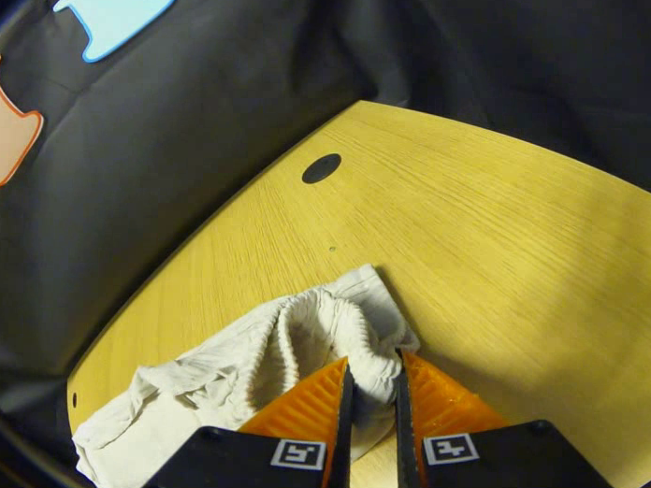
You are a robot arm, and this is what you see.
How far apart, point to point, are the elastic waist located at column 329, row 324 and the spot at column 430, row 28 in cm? 61.9
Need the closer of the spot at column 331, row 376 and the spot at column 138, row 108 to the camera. spot at column 331, row 376
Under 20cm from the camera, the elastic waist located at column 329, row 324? Yep.
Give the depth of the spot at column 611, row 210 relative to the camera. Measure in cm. 12.6
